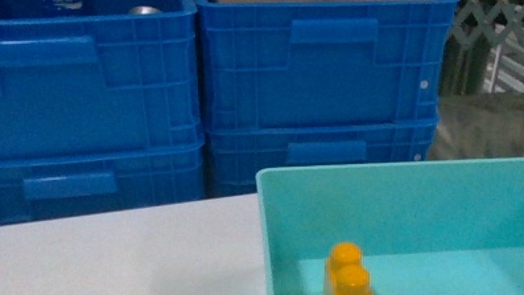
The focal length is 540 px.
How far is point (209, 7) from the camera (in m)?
0.613
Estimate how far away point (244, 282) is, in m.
0.511
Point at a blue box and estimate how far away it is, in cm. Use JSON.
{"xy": [329, 64], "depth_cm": 66.9}
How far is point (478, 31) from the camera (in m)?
1.652
